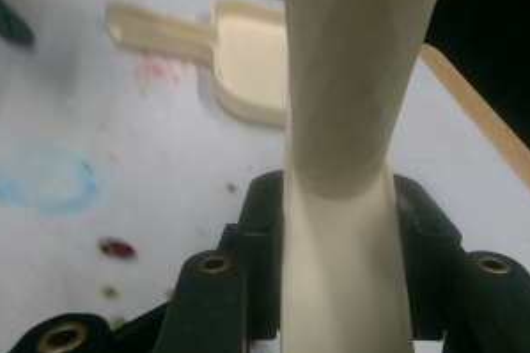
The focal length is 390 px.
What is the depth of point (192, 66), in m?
0.314
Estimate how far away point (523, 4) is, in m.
1.154
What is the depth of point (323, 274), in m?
0.081
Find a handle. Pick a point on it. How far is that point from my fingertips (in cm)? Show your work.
Where the fingertips would meet: at (331, 215), depth ≈ 11.2 cm
Handle: at (146, 29), depth ≈ 29.4 cm
Ahead = object depth - fingertip depth = 29.4 - 11.2 = 18.2 cm
Right of the fingertips ≈ -12.7 cm
Down from the fingertips ≈ -13.2 cm
Distance = √(ahead² + right² + down²) = √(18.2² + (-12.7)² + (-13.2)²) = 25.8 cm
